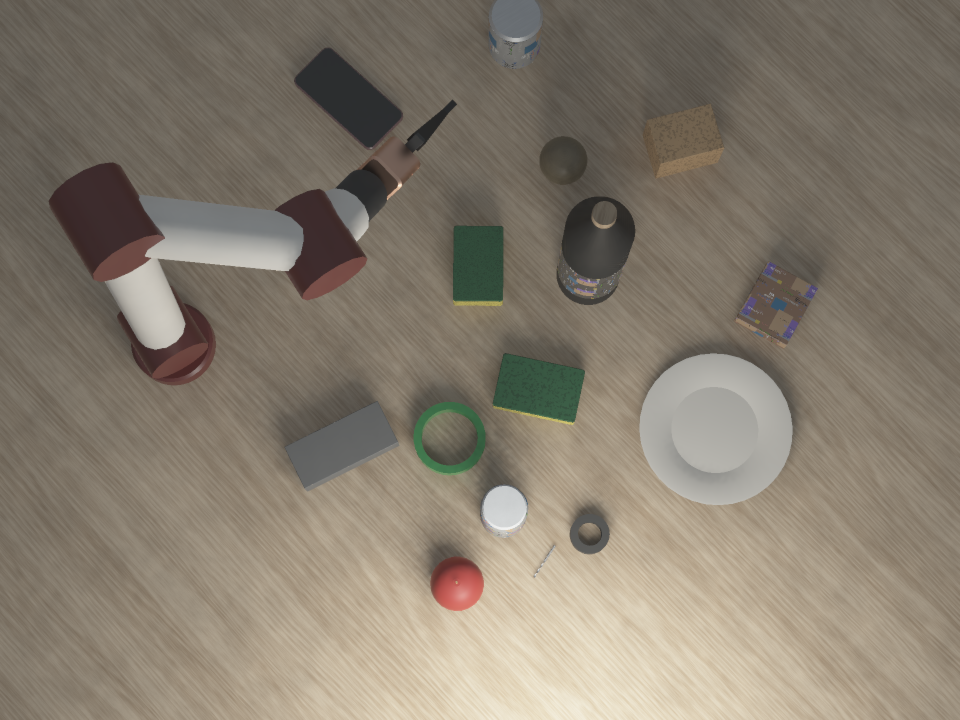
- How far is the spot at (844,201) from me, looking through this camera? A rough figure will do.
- 8 feet
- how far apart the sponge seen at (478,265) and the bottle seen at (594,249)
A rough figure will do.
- 1 foot
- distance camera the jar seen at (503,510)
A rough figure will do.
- 7 feet
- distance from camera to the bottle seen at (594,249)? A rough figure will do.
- 7 feet
